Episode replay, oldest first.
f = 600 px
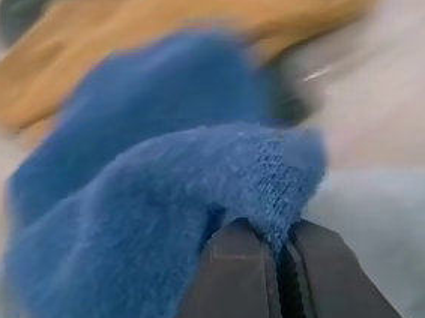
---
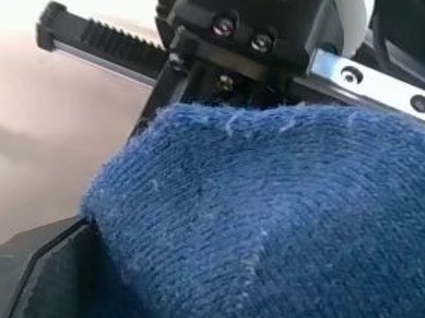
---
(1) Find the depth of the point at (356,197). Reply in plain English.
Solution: The z-distance from the camera to the point at (356,197) is 7.5 centimeters.
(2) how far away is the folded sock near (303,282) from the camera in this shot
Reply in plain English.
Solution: The depth at the folded sock near (303,282) is 7.3 centimeters.
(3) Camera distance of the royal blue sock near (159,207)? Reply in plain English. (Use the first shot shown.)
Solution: Seen from the camera, the royal blue sock near (159,207) lies at a depth of 11.1 centimeters.
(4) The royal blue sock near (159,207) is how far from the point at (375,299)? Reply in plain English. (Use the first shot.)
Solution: Straight-line distance, the point at (375,299) to the royal blue sock near (159,207): 5.1 centimeters.
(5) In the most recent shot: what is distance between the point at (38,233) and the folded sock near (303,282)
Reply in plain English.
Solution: Between the point at (38,233) and the folded sock near (303,282), the distance is 4.1 centimeters.
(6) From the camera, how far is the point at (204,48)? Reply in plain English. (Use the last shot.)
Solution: The point at (204,48) is at a depth of 14.3 centimeters.
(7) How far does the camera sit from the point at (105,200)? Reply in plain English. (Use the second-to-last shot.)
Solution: The distance between the lens and the point at (105,200) is 11.9 centimeters.
